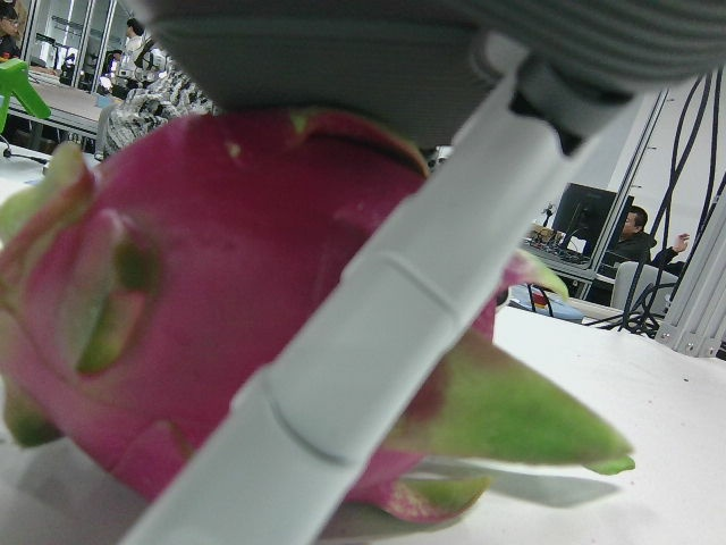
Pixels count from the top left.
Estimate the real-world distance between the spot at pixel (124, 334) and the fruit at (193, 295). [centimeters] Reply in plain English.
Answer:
The actual distance between the spot at pixel (124, 334) and the fruit at (193, 295) is close to 1.4 centimeters.
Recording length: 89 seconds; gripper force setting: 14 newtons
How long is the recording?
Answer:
89 seconds
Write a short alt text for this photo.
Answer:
A close-up of a dragon fruit on a white table, with a robot gripper in front and a workspace behind.
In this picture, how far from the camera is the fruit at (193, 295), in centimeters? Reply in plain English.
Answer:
Relative to the camera, the fruit at (193, 295) sits at a depth of 8.6 centimeters.
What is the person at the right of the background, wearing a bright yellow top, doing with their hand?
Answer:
The top is dark, not yellow; the hand is raised.
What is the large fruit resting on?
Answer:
The fruit is resting on a white tabletop.
